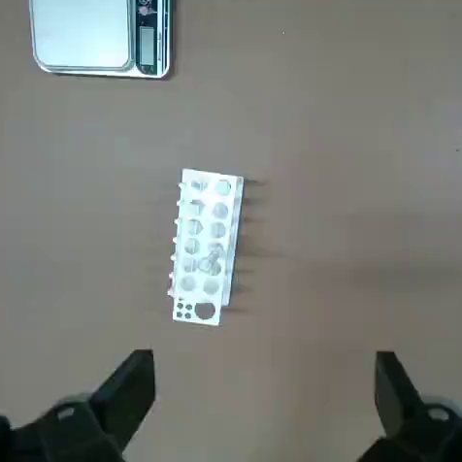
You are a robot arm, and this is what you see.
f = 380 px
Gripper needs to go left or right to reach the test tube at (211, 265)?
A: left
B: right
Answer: A
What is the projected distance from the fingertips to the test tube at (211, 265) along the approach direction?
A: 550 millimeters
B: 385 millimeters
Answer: B
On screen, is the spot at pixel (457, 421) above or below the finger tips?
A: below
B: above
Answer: A
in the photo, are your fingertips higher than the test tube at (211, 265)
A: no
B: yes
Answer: A
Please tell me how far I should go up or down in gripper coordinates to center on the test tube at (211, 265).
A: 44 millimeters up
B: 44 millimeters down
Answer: B
